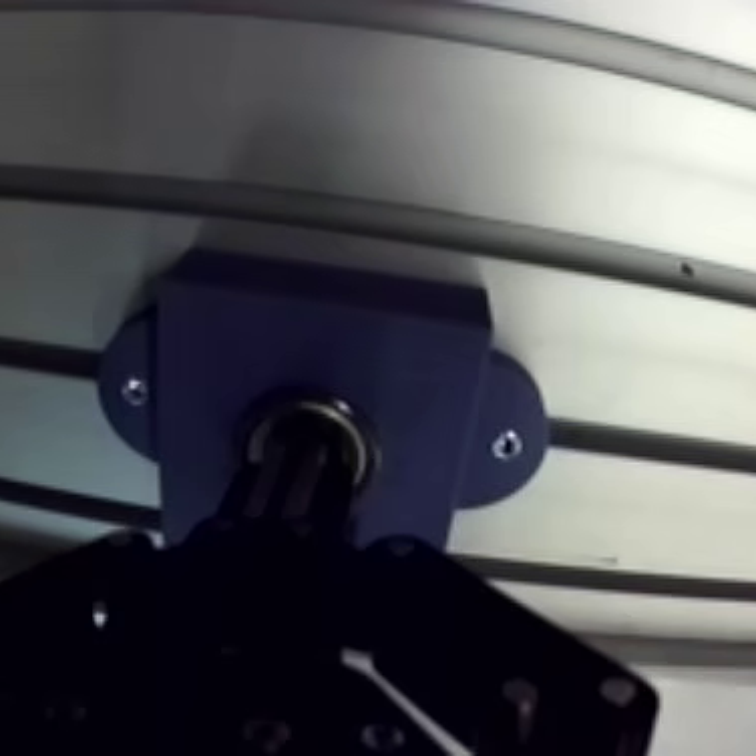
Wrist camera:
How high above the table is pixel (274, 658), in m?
0.109
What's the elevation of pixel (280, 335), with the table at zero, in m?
0.024
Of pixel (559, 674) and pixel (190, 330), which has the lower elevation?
pixel (190, 330)
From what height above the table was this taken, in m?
0.178
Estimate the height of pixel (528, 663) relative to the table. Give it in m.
0.104
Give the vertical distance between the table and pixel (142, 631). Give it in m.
0.105
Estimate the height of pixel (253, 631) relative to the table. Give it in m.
0.103
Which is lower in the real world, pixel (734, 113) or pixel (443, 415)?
pixel (734, 113)
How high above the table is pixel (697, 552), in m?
0.000
